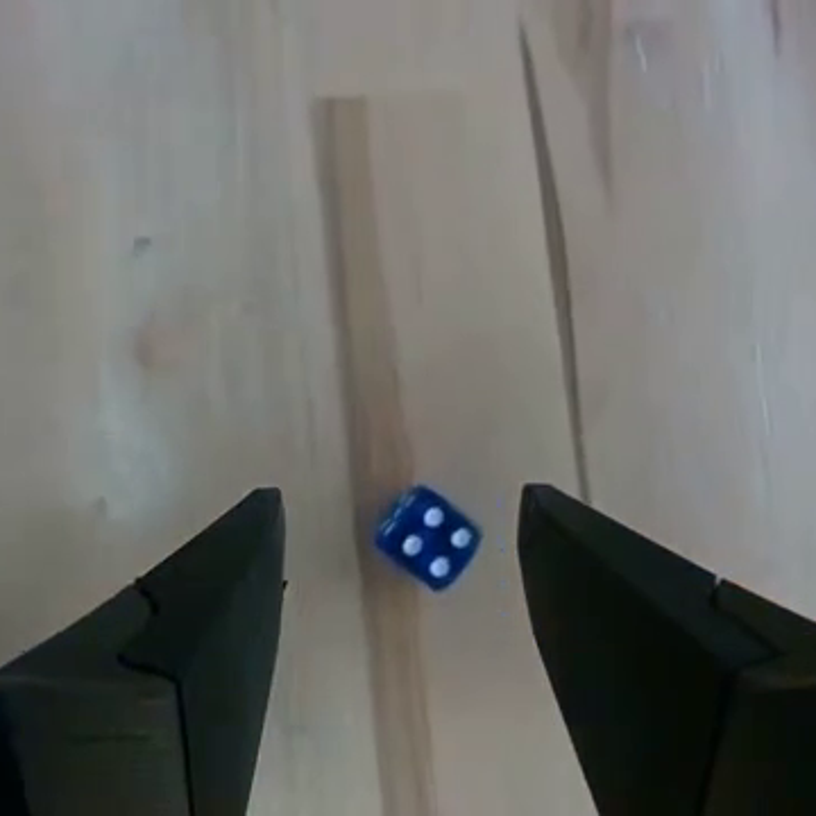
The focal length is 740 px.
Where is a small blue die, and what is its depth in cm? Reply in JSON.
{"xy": [425, 538], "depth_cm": 13.0}
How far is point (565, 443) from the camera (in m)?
0.143
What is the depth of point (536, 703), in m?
0.138
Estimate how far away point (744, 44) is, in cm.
15.5
